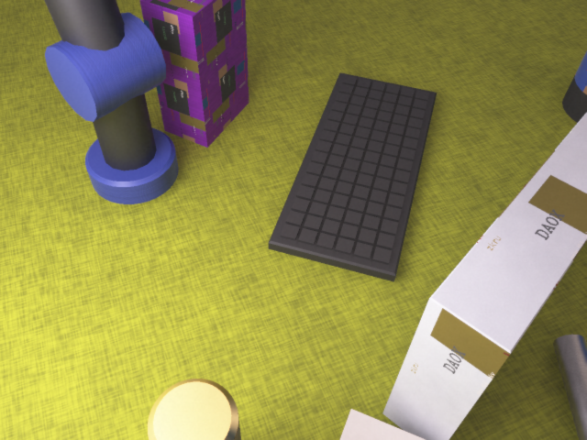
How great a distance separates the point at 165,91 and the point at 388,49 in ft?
1.145

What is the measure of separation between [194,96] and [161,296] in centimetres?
22.3

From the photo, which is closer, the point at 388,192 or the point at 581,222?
the point at 581,222

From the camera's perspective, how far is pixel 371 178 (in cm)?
61.9

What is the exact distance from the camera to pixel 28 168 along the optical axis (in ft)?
2.089

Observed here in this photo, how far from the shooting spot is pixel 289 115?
0.710 meters

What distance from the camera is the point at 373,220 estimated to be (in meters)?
0.580

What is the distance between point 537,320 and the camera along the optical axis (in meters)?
0.530

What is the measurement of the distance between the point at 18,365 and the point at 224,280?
7.60 inches

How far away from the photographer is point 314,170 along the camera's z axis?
62.5 cm

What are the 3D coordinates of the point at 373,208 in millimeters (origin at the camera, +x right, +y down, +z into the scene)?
(84, -12, 591)

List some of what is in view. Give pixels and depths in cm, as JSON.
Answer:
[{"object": "keyboard", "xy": [358, 178], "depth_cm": 61.9}]

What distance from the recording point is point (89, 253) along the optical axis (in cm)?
56.4

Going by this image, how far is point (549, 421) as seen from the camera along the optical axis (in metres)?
0.468

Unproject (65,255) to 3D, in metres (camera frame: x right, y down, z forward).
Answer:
(-0.228, 0.035, 0.561)

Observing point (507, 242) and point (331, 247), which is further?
point (331, 247)

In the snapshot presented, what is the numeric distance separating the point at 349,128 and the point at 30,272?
382 millimetres

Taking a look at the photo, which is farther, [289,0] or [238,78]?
[289,0]
